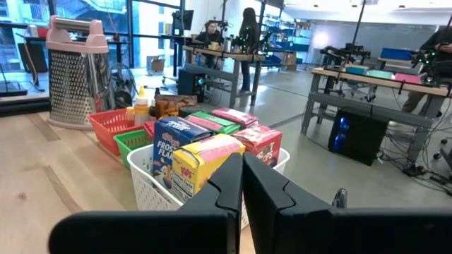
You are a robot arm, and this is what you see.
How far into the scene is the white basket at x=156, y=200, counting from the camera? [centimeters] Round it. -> 25 centimeters
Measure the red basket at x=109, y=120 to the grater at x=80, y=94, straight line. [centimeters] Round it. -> 11 centimeters
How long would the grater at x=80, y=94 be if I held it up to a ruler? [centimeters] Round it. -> 25 centimeters
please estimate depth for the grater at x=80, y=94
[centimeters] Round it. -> 53 centimeters
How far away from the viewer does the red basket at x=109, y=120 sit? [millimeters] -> 492 millimeters
